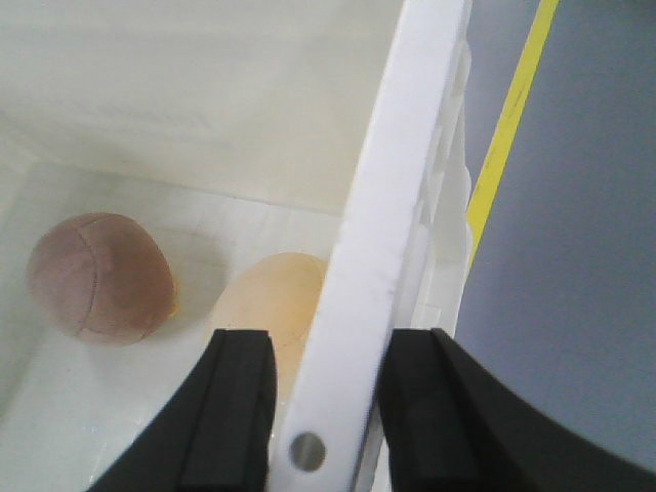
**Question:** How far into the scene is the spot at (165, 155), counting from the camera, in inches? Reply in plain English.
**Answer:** In camera coordinates, the spot at (165, 155) has a depth of 13.6 in.

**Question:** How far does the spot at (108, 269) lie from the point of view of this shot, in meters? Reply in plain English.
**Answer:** The z-distance from the camera to the spot at (108, 269) is 0.304 m.

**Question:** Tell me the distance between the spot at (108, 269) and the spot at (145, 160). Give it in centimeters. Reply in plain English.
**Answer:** The spot at (145, 160) lies at a distance from the spot at (108, 269) of about 9.4 cm.

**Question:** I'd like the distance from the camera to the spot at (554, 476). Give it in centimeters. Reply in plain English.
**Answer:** The spot at (554, 476) sits 6.3 cm from the camera.

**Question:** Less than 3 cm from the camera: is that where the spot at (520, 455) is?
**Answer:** No

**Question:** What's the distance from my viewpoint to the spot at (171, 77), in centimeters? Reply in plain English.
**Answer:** The camera sees the spot at (171, 77) at a depth of 25.4 cm.

